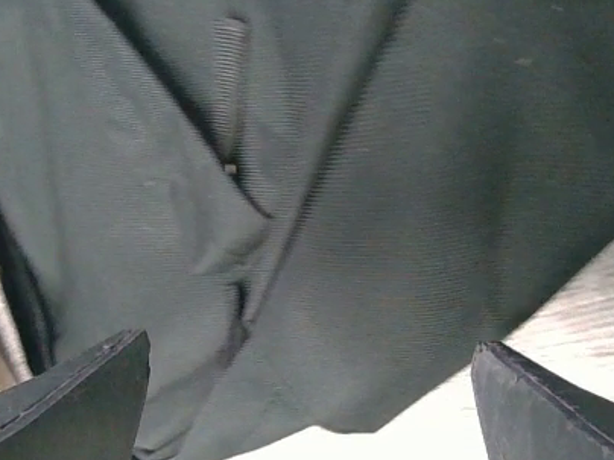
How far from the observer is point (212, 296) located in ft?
0.799

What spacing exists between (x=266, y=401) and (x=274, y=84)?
0.352ft

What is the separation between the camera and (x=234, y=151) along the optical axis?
0.205m

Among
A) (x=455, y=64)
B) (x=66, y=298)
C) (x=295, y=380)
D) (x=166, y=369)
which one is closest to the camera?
(x=455, y=64)

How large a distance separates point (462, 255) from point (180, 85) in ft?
0.394

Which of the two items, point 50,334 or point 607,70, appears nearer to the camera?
point 607,70

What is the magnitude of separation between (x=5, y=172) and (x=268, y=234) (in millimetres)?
210

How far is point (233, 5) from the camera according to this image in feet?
0.605

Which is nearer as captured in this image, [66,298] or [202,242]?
[202,242]

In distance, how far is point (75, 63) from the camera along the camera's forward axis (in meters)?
0.261

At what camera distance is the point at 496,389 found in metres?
0.124

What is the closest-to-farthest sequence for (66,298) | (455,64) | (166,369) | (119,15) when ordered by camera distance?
(455,64) < (119,15) < (166,369) < (66,298)

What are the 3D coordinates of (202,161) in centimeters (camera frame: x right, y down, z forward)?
(-3.7, -2.4, 21.5)

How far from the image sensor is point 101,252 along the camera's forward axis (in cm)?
29.6

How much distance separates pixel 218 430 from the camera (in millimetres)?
223

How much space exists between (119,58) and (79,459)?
166 mm

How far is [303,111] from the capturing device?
6.98 inches

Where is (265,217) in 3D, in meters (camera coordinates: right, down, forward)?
(-0.014, -0.004, 0.199)

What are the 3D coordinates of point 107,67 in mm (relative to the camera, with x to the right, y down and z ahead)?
(-78, -63, 239)

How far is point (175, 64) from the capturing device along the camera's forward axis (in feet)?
0.694

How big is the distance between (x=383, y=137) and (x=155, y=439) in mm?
201

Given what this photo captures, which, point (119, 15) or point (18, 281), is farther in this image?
point (18, 281)

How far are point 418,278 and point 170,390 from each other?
0.166 meters
